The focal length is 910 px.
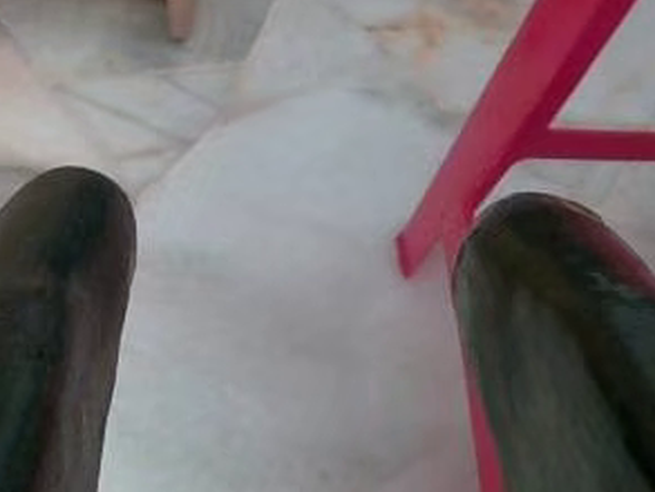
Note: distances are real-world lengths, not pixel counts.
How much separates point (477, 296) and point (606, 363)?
3.1 centimetres

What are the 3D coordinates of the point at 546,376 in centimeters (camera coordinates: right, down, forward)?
(1.9, 1.1, 8.4)

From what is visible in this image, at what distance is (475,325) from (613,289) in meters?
0.027

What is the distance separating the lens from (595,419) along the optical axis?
0.073 meters

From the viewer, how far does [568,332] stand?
0.258ft

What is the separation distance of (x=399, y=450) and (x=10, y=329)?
593mm

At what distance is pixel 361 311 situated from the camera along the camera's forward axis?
0.694 meters

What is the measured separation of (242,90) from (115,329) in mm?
725

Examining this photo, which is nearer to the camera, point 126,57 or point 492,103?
point 492,103

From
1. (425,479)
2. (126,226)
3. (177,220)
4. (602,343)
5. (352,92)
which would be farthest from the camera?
(352,92)

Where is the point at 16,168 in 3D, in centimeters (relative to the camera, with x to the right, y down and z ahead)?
(-26.1, -6.5, 74.0)

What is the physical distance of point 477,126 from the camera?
0.571 meters

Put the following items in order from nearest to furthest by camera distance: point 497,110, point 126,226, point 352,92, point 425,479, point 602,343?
point 602,343, point 126,226, point 497,110, point 425,479, point 352,92

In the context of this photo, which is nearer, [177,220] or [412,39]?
[177,220]

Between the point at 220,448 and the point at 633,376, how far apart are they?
581 mm

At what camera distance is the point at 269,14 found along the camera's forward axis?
85.2 cm

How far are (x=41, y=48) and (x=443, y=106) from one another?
1.213ft

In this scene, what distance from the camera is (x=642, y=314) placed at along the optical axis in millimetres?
76

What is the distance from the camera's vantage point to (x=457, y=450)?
0.642 metres

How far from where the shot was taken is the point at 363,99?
0.806 metres

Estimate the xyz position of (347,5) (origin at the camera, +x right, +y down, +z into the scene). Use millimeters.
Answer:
(18, -230, 864)

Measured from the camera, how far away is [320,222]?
73.3 centimetres

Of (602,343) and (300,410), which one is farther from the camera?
(300,410)
